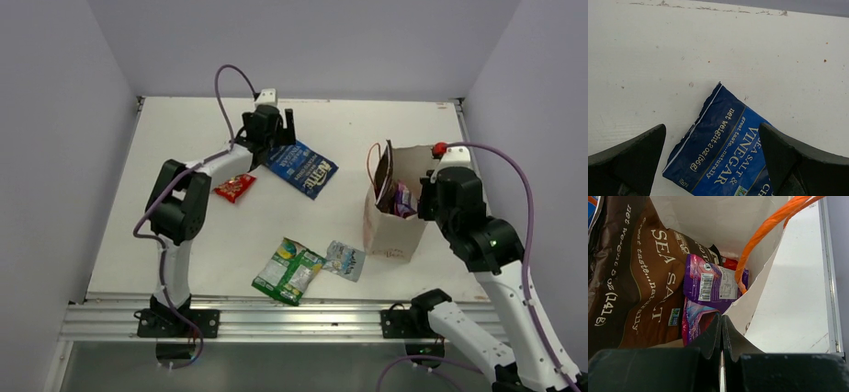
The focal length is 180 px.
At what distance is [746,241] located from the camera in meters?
0.301

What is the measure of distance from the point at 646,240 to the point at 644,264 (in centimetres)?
2.5

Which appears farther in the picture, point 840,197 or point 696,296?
point 840,197

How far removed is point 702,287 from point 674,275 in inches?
1.68

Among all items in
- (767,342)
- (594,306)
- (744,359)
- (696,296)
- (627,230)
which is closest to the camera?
(744,359)

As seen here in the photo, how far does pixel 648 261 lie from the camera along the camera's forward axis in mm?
158

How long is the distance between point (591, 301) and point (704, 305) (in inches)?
4.96

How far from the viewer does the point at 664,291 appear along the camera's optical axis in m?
0.171

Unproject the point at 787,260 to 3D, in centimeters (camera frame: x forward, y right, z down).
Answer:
(41.5, 16.5, -8.0)

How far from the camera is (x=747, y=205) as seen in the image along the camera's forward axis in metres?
0.228

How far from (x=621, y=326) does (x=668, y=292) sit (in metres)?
0.054

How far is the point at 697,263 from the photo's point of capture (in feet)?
0.689

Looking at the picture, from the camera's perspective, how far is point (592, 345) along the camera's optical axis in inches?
4.62

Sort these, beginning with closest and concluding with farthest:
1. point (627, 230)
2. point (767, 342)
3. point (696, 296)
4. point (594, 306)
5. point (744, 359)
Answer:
point (744, 359) < point (594, 306) < point (627, 230) < point (696, 296) < point (767, 342)

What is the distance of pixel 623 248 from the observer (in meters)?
0.130

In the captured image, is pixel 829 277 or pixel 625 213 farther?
pixel 829 277

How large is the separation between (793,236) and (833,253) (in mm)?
123

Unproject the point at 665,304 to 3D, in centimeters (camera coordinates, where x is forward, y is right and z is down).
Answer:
(18.2, -5.4, 1.1)

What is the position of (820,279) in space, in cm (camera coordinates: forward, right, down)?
(41.0, 24.4, -3.4)

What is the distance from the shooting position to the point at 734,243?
1.052 feet

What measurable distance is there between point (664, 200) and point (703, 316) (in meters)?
0.159

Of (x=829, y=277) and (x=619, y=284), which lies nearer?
(x=619, y=284)

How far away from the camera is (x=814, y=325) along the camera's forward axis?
39.4cm
